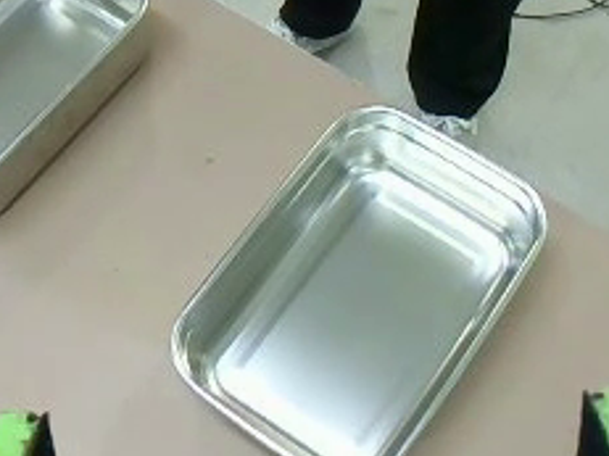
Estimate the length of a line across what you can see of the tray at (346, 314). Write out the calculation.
Actual span ≈ 13.0 cm
Opposite edges: (260, 217), (465, 364)
Span in pixels = √((465 − 260)² + (364 − 217)²) = 252 px
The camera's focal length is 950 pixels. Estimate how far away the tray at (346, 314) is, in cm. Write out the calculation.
Depth = focal length × actual span / span in pixels = 950 × 13.0 / 252 = 49.0 cm
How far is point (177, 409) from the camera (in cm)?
49.0
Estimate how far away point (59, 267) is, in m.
0.533
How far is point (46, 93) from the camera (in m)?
0.588
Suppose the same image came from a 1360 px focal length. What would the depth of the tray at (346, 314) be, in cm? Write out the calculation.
Depth = focal length × actual span / span in pixels = 1360 × 13.0 / 252 = 70.2 cm
